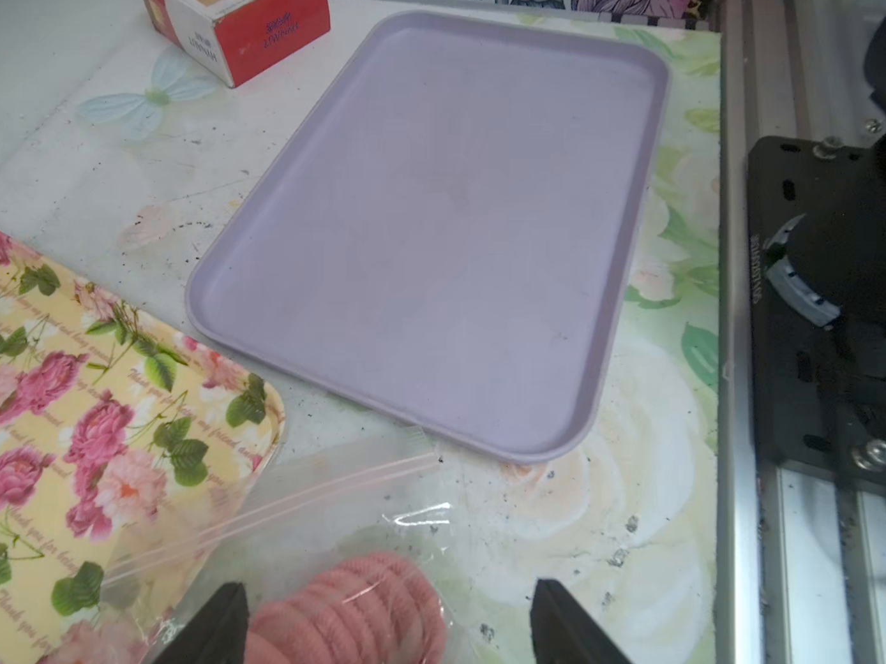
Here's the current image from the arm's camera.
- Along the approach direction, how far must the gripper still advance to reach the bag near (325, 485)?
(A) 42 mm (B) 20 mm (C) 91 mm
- C
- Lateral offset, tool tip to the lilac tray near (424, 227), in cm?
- 1.8 cm to the right.
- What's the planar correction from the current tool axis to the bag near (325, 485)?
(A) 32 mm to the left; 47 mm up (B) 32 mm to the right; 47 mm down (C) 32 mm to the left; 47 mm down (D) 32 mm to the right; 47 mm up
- C
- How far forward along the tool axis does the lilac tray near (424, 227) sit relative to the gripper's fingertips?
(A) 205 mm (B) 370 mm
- A
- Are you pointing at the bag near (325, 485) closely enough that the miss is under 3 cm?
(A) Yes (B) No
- B
